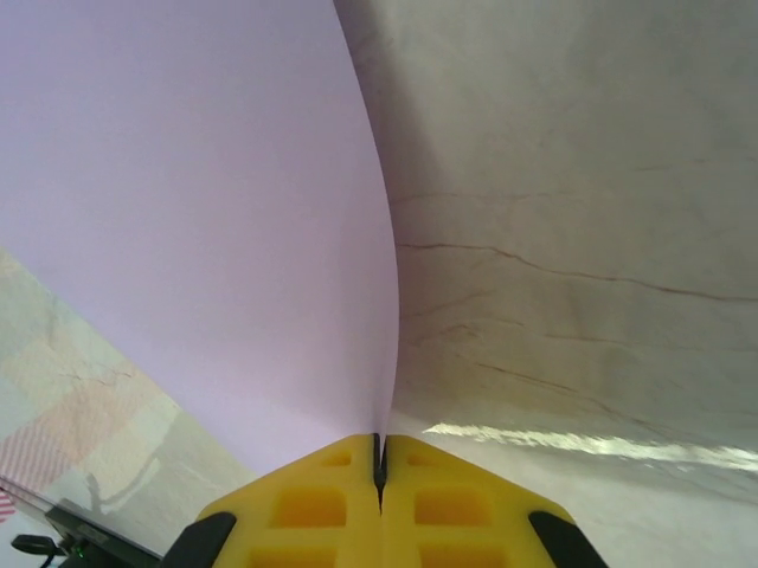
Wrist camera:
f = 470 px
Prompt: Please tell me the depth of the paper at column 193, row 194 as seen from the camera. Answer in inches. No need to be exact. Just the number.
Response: 4

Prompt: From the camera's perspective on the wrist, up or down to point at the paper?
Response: up

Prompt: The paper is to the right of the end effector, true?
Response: no

